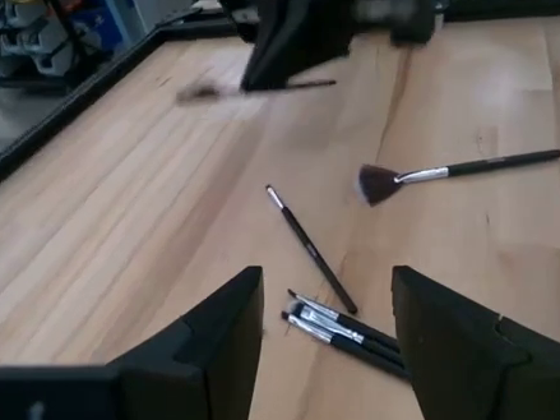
Only counting the approach direction, the thin makeup brush at pixel (304, 312) is forward of the fingertip plane by 11.8 cm.
The horizontal offset in the image from the tool tip to the thin makeup brush at pixel (304, 312) is 0.3 cm left.
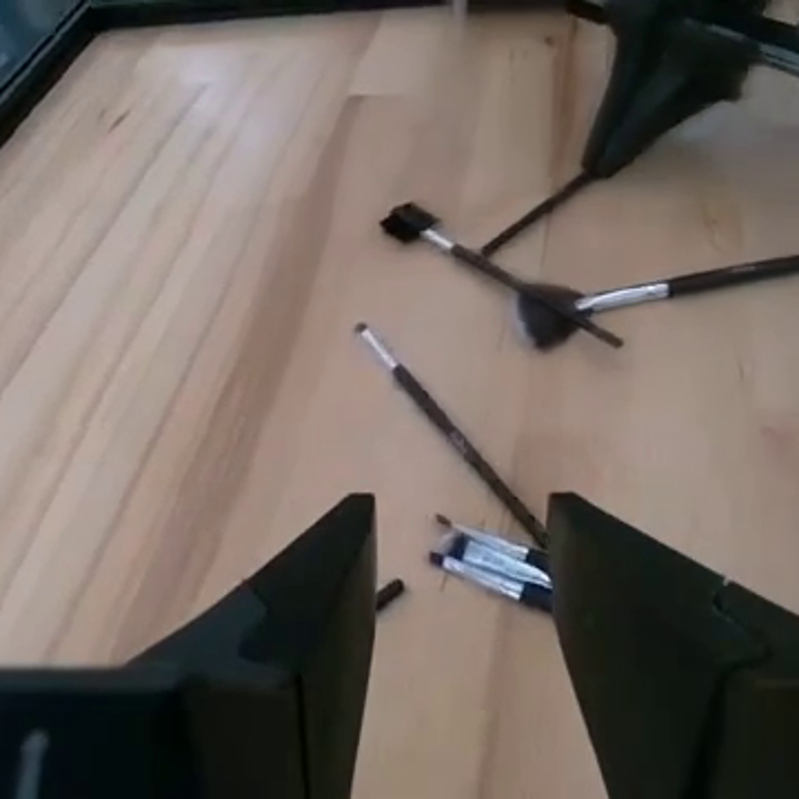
Only counting the approach direction, the brush at pixel (542, 329) is forward of the fingertip plane by 22.1 cm.
The horizontal offset in the image from the tool tip to the brush at pixel (542, 329) is 5.4 cm right.
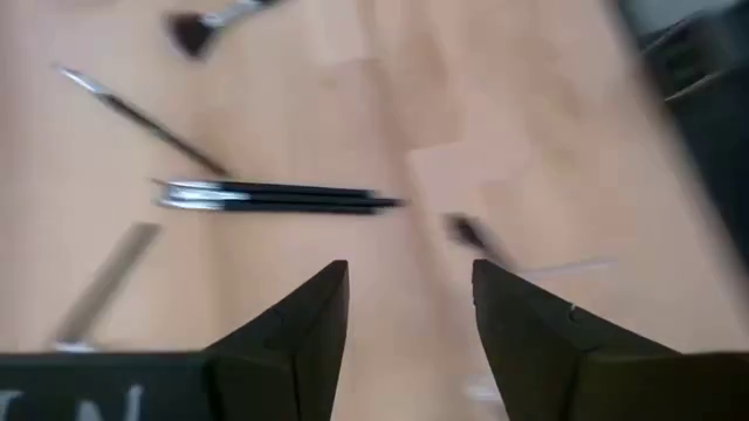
Only counting the approach direction, the thin makeup brush at pixel (193, 27) is forward of the fingertip plane by 20.7 cm.
The horizontal offset in the image from the tool tip to the thin makeup brush at pixel (193, 27) is 14.5 cm left.
